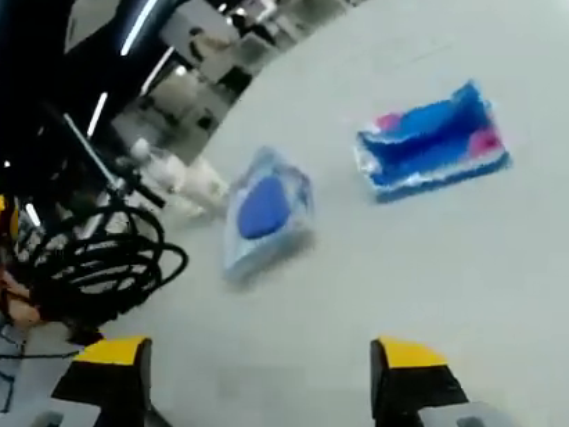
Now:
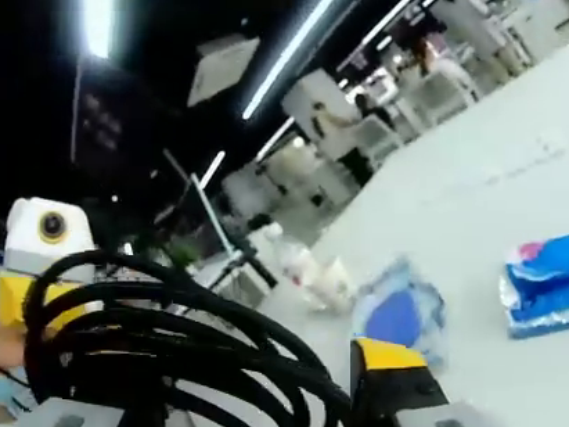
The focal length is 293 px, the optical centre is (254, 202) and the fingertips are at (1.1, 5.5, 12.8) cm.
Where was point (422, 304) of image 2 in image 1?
[288, 186]
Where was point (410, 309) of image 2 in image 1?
[277, 193]
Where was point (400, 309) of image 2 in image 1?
[267, 195]
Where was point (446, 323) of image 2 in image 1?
[311, 198]
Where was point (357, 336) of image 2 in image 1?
[232, 230]
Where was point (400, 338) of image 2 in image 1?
[269, 221]
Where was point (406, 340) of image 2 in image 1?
[274, 221]
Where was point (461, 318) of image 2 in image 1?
[327, 191]
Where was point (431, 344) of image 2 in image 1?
[298, 219]
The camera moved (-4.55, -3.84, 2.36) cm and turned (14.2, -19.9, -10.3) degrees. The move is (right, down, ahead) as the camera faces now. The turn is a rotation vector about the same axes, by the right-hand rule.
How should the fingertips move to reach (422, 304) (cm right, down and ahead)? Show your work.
Match in image 1: (288, 186)
Lens distortion: too large to triangulate
Depth: about 29.7 cm
Right of the camera: about 20.3 cm
Down from the camera: about 12.3 cm
From the fingertips = (right, down, depth) - fingertips = (20.3, 12.3, 29.7) - (1.1, 5.5, 12.8) = (19.2, 6.8, 16.9) cm
Would the fingertips close on that exact spot? no
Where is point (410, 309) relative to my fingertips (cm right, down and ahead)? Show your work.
Match in image 1: (277, 193)
Lens distortion: too large to triangulate
Depth: about 30.2 cm
Right of the camera: about 18.9 cm
Down from the camera: about 13.0 cm
From the fingertips = (right, down, depth) - fingertips = (18.9, 13.0, 30.2) - (1.1, 5.5, 12.8) = (17.8, 7.5, 17.4) cm
Would the fingertips close on that exact spot? no
